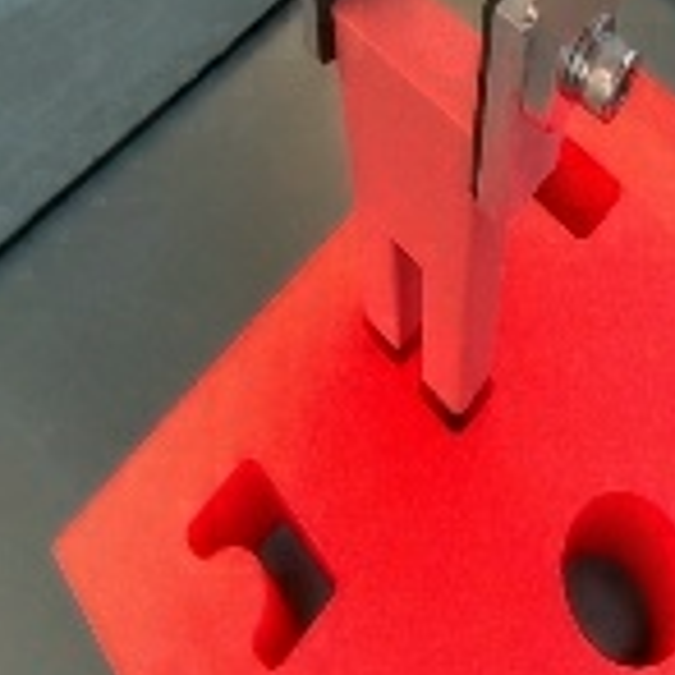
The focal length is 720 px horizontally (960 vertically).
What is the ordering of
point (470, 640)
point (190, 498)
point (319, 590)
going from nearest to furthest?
point (470, 640), point (190, 498), point (319, 590)

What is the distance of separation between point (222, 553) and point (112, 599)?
32 mm

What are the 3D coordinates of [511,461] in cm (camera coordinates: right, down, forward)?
(5.1, 2.7, 20.8)

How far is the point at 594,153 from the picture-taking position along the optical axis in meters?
0.241

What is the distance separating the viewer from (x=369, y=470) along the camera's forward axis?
21.3 cm

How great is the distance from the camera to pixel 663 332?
0.704ft

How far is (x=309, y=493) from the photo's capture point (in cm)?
21.3

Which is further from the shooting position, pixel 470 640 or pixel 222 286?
pixel 222 286

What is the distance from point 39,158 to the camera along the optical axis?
0.318 meters

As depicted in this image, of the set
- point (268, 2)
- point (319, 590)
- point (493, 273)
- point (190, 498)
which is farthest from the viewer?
point (268, 2)

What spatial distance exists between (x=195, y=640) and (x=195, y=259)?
0.134m

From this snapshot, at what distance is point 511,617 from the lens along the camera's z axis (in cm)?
19.4

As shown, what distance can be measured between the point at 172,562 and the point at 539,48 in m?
0.156

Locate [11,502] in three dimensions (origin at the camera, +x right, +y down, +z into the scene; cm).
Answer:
(-12.0, 4.5, 27.8)

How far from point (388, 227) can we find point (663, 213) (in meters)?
0.110

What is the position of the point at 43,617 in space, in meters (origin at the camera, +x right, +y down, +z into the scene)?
(-0.101, 0.072, 0.262)

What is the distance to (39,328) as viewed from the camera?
0.303 meters

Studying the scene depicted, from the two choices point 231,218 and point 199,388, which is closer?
point 199,388

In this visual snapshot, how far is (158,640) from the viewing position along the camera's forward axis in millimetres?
205

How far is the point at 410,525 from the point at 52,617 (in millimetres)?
135

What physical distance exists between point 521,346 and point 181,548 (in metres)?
0.110

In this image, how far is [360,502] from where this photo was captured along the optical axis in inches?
8.28
